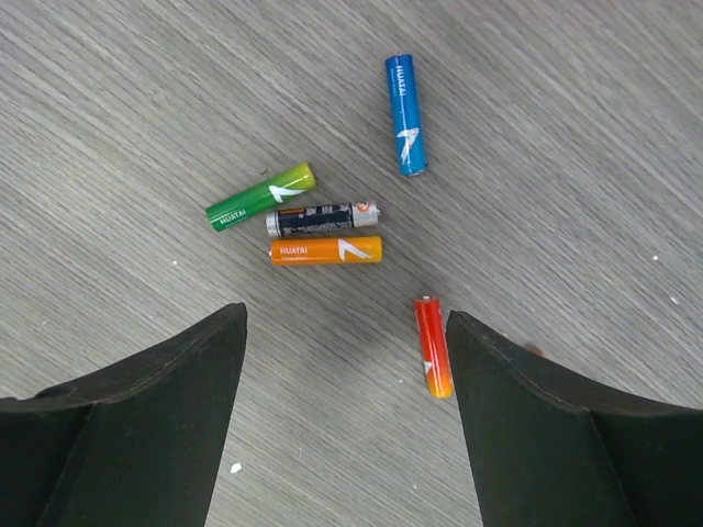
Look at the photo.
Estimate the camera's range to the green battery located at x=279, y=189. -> Approx. 16.0 cm.
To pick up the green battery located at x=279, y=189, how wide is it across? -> Approx. 1.0 cm.
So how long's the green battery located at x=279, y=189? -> Approx. 4.3 cm.
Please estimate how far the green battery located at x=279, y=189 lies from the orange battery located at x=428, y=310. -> Approx. 7.5 cm.
